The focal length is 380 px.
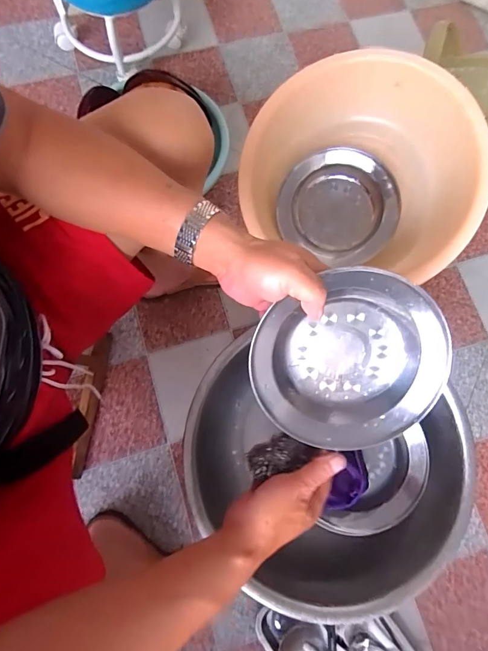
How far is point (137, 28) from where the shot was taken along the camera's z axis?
3.219 ft

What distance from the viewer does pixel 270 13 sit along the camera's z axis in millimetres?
994

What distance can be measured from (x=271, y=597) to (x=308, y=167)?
0.59m

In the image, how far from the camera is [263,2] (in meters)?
1.00

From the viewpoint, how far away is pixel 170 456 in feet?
2.62

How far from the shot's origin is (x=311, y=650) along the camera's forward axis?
2.387 feet

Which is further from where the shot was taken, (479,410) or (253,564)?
(479,410)

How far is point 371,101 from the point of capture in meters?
0.55

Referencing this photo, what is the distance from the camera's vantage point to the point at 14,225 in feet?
1.35

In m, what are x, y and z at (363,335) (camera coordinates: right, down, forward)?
(0.124, 0.008, 0.401)

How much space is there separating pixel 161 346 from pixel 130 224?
49.5 cm

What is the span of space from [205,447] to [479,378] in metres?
0.63

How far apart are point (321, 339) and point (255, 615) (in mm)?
622

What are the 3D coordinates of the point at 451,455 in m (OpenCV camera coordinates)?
(0.277, 0.170, 0.527)

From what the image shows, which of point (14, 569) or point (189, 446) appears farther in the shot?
point (189, 446)

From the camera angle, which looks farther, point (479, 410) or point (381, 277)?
point (479, 410)

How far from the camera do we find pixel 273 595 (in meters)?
0.49

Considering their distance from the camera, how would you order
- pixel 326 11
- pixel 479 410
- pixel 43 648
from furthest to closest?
1. pixel 326 11
2. pixel 479 410
3. pixel 43 648

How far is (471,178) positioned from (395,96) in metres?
0.16

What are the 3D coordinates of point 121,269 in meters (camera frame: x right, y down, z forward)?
(-0.156, -0.074, 0.486)

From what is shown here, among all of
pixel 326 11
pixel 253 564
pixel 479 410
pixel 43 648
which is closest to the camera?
pixel 43 648

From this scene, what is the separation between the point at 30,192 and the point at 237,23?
98.1cm

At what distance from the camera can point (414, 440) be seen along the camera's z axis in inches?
21.52
